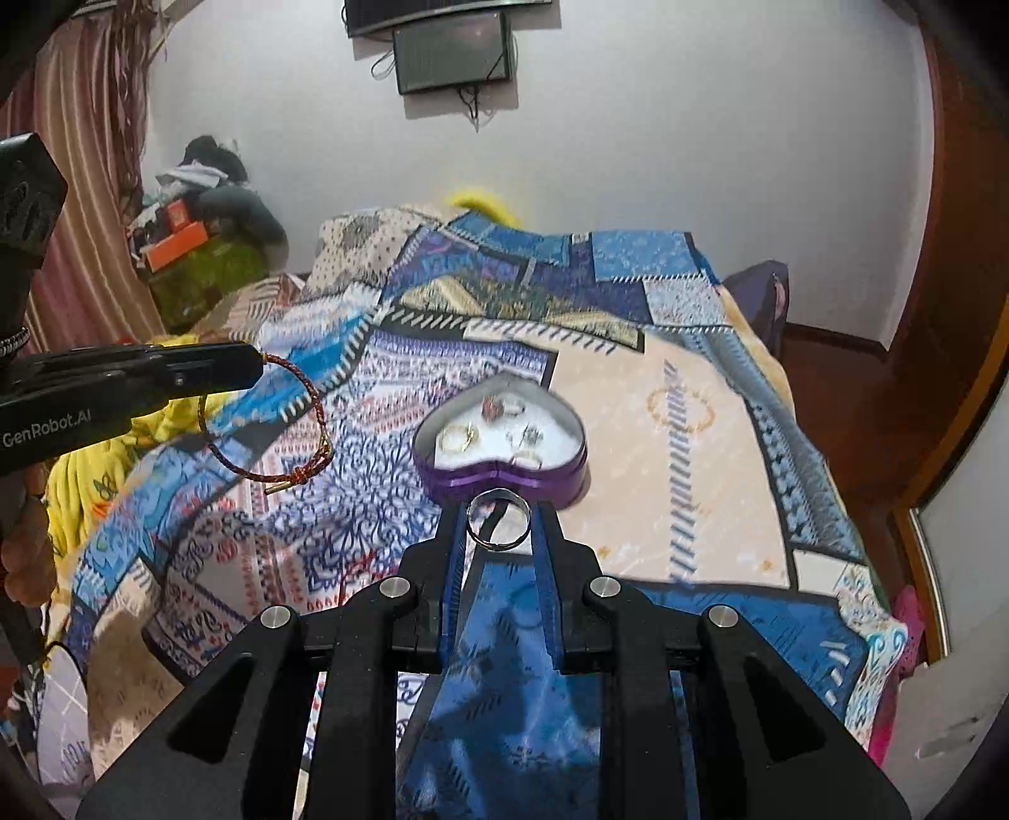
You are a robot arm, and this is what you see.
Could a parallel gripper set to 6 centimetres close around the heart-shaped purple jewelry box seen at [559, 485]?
No

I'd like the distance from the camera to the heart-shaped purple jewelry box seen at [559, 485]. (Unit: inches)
The camera is 8.2 inches from the heart-shaped purple jewelry box seen at [559, 485].

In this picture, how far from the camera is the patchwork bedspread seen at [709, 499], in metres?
About 0.200 metres from the camera.

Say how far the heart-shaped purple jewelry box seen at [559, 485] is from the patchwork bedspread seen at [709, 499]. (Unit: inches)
The distance is about 3.6 inches.

